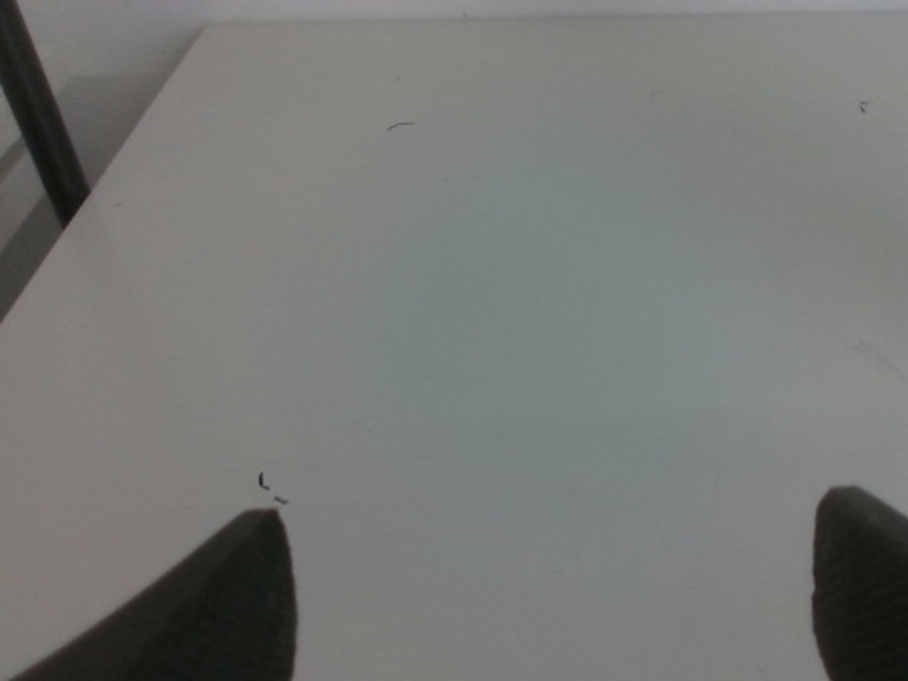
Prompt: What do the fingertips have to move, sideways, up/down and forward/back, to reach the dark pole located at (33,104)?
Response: left by 22.8 centimeters; up by 3.3 centimeters; forward by 29.9 centimeters

